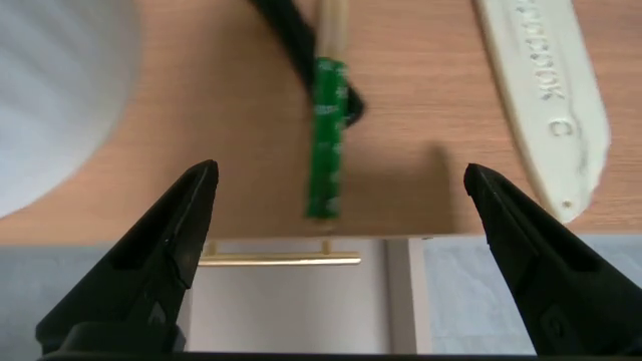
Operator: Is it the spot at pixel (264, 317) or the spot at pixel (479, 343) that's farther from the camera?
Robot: spot at pixel (479, 343)
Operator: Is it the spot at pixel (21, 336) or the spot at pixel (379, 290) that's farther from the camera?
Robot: spot at pixel (21, 336)
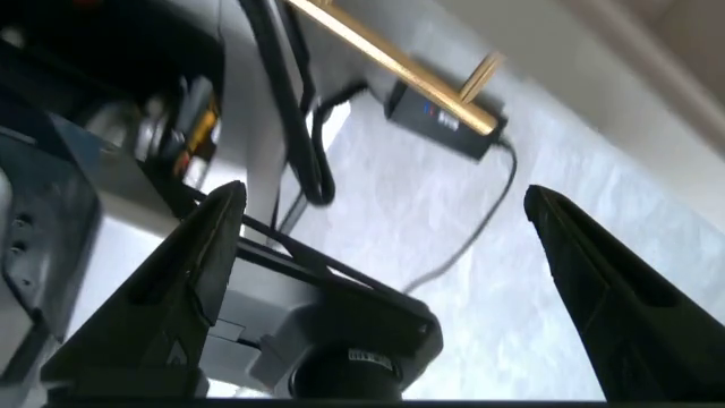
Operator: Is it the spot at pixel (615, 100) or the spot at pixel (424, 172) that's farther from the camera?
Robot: spot at pixel (424, 172)
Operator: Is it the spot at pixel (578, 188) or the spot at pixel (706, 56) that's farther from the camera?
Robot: spot at pixel (578, 188)
